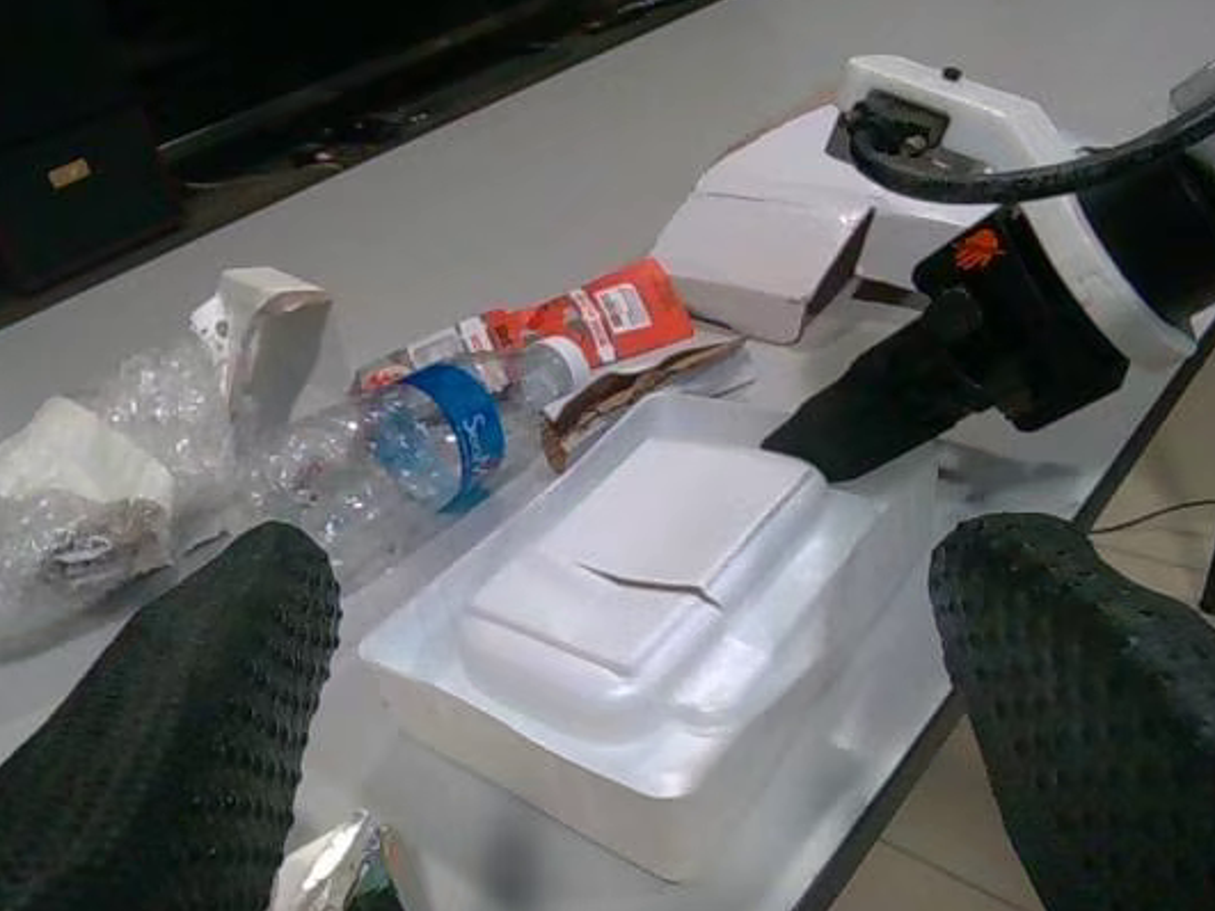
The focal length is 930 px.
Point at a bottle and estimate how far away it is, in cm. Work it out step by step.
Pixel: (385, 465)
Opposite edges: (389, 388), (474, 504)
Apparent size = sqrt((474 - 389)**2 + (504 - 388)**2) = 144 px
Real size ~ 5.3 cm
Distance = focal length * real size / apparent size = 930 * 5.3 / 144 = 34.2 cm
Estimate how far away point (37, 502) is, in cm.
32.2
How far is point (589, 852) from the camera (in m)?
0.223
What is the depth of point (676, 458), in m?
0.287
